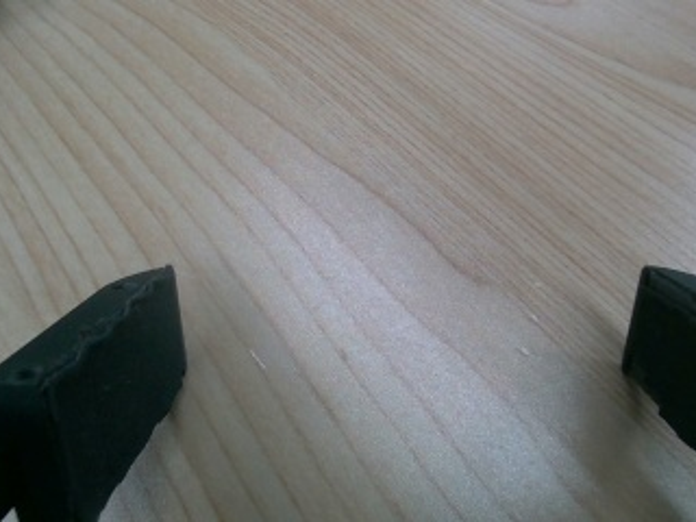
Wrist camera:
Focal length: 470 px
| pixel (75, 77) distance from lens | 5.4 in |
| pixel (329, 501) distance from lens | 3.4 in |
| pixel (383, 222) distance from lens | 4.4 in |
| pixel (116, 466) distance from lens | 2.7 in |
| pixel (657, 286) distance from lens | 2.9 in |
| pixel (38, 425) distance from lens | 2.1 in |
